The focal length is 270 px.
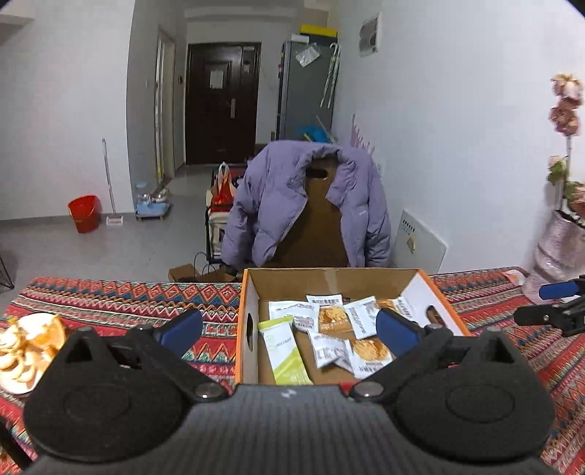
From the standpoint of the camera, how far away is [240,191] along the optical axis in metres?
1.12

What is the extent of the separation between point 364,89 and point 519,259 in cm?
172.3

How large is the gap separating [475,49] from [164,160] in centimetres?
366.4

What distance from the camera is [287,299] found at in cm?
47.9

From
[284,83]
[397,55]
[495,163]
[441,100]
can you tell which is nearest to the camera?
[495,163]

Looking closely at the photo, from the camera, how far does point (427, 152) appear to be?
118.8 centimetres

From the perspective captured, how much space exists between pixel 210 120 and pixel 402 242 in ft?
12.35

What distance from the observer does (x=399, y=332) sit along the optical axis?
110 mm

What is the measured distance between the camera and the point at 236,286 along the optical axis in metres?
0.50

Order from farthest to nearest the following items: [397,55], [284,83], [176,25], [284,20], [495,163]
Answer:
[284,20], [176,25], [284,83], [397,55], [495,163]

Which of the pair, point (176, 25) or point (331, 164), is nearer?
point (331, 164)

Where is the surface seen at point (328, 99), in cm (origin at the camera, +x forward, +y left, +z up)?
(252.7, -39.5, 149.1)

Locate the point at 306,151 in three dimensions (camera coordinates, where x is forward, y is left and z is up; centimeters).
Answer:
(100.8, -6.1, 35.2)

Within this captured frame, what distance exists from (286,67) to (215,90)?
1.99 m

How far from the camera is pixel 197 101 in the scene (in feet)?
12.45

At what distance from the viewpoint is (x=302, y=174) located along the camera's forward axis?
1.03 m

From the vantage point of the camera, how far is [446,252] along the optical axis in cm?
108.4

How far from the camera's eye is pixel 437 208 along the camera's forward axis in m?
1.15

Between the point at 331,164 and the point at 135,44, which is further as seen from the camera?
the point at 135,44

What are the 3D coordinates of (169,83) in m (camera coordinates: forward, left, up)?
(3.005, 1.655, 2.184)

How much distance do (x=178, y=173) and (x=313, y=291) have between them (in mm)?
3964

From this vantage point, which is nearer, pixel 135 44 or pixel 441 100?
pixel 441 100

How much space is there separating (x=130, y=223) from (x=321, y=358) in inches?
100.24
